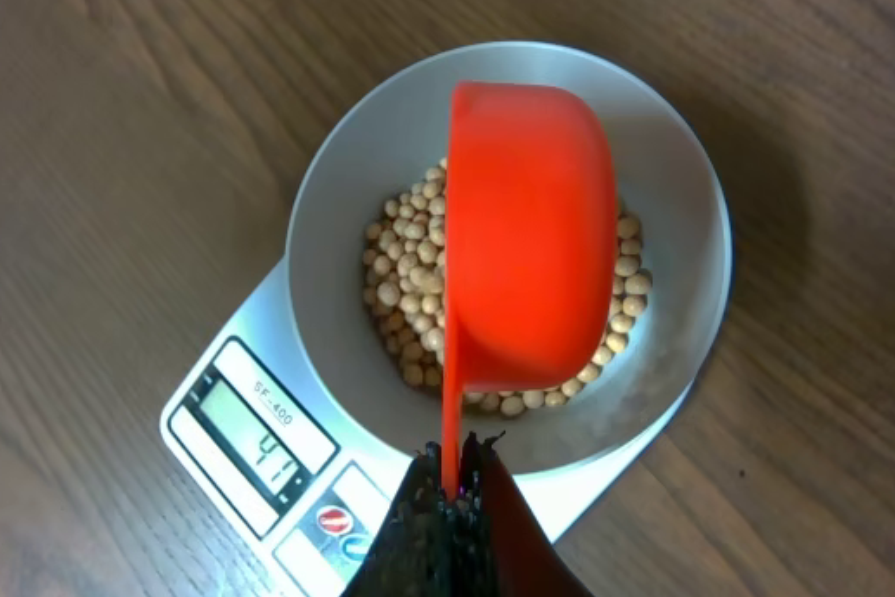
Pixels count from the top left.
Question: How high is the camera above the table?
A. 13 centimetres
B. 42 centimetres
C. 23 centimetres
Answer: C

